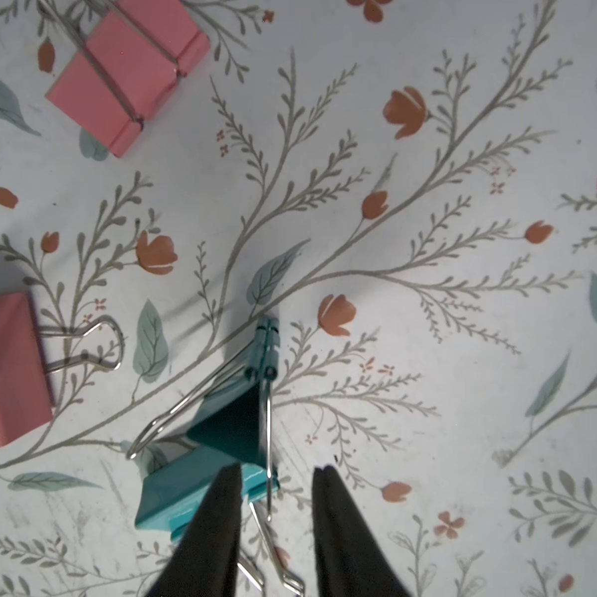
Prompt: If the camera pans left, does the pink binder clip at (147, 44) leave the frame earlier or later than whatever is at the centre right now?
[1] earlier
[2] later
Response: 2

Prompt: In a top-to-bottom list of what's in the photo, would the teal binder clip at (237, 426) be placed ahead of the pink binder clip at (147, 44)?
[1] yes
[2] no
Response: 2

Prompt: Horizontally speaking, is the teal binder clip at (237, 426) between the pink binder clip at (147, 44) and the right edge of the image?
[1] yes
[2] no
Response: 1

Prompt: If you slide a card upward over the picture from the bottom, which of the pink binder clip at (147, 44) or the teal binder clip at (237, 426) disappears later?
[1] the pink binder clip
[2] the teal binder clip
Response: 1

